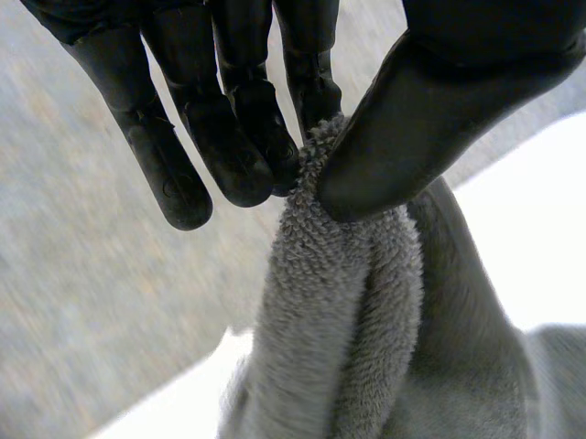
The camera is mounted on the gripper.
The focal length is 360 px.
The estimated depth of the spot at pixel x=253, y=307 from the camera is sixty centimetres.
Relative to the camera, the spot at pixel x=267, y=242 sits at a depth of sixty-one centimetres.
As for the spot at pixel x=31, y=242 and the spot at pixel x=374, y=37, the farther away is the spot at pixel x=374, y=37.
The straight-line distance between the spot at pixel x=1, y=231 and the spot at pixel x=267, y=242 is thirty-seven centimetres.
